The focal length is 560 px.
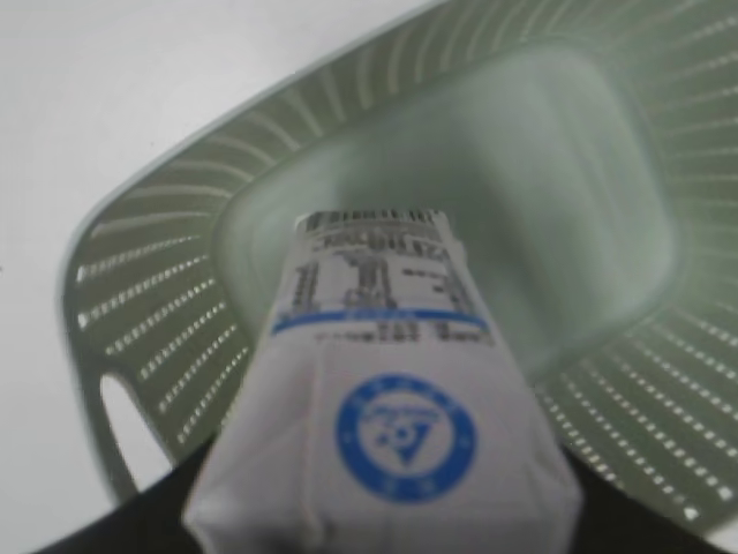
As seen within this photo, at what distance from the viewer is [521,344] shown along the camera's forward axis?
24.1 cm

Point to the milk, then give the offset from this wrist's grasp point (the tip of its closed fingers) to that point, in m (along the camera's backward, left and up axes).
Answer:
(386, 427), offset (0.055, 0.001, 0.013)

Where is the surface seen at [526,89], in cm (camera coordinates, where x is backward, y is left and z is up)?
(-22.3, -6.0, 6.7)

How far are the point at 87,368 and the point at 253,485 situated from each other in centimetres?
9.6

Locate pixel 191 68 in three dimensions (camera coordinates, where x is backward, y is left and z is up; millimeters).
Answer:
(-214, 68, 72)

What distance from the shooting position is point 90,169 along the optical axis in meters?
0.217

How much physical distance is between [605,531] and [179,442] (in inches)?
5.16

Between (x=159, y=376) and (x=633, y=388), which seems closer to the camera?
(x=159, y=376)

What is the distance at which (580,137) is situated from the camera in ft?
0.748

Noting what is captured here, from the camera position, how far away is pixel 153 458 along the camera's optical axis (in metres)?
0.238

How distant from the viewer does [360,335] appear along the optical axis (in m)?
0.078

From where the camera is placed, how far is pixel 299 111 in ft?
0.568

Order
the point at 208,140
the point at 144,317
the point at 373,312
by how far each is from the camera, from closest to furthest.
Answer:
the point at 373,312, the point at 208,140, the point at 144,317

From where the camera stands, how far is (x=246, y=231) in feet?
0.739

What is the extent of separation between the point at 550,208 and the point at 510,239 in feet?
0.067

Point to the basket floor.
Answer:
(554,219)

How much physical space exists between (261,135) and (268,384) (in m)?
0.118

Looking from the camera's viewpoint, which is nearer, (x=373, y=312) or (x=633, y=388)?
(x=373, y=312)

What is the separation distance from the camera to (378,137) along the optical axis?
0.221 metres
